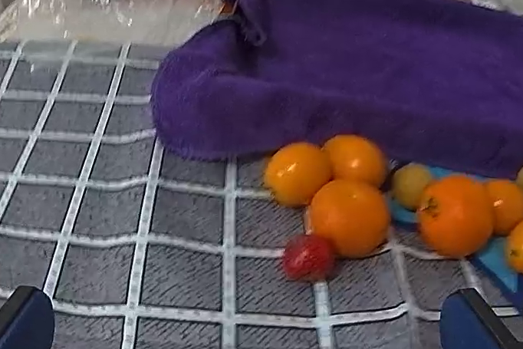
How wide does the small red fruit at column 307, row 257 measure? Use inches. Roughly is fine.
1
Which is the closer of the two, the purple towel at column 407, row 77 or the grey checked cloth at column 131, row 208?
grey checked cloth
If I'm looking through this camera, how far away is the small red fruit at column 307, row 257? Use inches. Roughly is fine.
8
